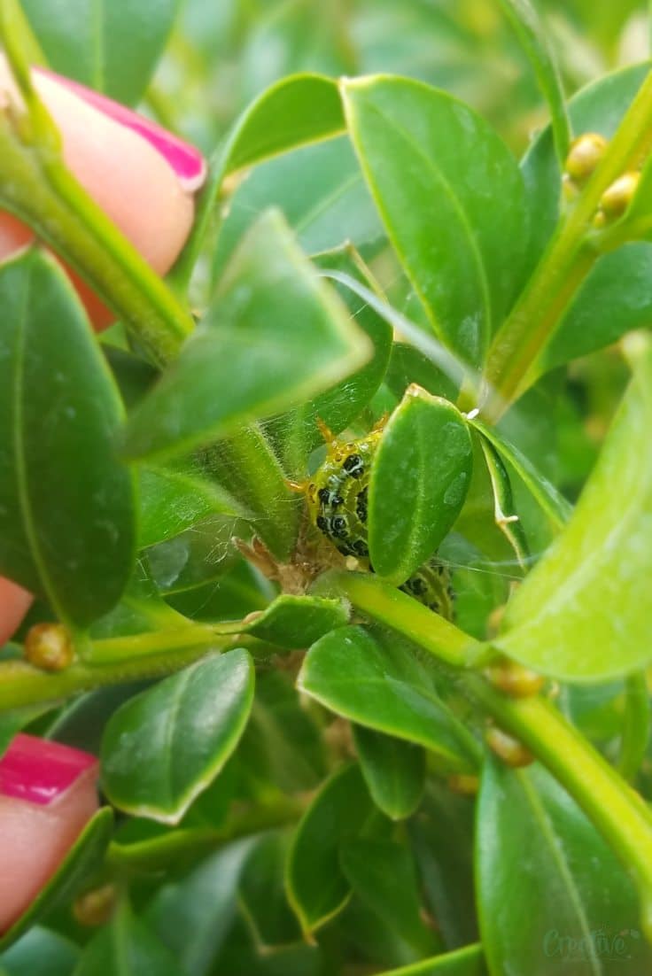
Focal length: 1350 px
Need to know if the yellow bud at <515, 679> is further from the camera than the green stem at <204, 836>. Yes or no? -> no
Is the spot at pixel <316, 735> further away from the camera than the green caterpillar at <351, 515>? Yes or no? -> yes
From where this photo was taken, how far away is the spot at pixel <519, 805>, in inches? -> 3.6 in
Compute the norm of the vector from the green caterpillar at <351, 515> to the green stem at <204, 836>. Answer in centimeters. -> 3.4 cm
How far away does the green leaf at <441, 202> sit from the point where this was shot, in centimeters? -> 9.2 cm
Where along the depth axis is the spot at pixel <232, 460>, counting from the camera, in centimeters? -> 8.4 cm
